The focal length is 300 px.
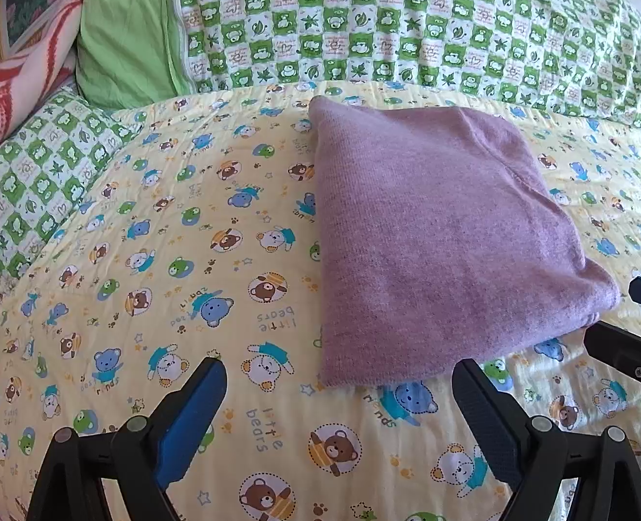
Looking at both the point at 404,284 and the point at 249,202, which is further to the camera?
the point at 249,202

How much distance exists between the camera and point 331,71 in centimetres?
42.4

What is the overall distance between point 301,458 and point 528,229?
0.696 feet

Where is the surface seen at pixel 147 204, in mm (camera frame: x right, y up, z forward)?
(-209, 69, 315)

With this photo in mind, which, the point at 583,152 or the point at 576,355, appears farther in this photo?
the point at 583,152

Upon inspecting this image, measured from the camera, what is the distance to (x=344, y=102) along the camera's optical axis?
0.390 m

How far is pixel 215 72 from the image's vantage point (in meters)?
0.419

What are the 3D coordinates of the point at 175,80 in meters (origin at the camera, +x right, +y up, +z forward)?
(-0.262, 0.322, 0.419)

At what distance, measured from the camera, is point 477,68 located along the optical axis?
37.9 centimetres

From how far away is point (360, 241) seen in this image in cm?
18.0

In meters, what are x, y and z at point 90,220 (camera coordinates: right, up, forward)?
(-0.306, 0.057, 0.310)

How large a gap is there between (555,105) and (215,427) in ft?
2.254

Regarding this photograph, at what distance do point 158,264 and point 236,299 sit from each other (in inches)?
3.77

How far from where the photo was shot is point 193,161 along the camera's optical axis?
344 mm

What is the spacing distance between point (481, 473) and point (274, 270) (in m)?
0.207

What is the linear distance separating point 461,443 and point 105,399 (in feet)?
0.799

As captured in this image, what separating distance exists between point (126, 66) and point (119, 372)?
0.528 metres

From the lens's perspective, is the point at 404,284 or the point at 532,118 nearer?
the point at 404,284

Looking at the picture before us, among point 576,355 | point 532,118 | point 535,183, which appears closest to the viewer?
point 576,355

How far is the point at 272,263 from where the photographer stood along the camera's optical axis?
0.800 feet

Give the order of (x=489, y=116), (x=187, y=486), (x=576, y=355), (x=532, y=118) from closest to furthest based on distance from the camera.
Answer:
(x=187, y=486)
(x=576, y=355)
(x=489, y=116)
(x=532, y=118)

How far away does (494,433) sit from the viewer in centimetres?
6.6

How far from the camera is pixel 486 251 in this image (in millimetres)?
178
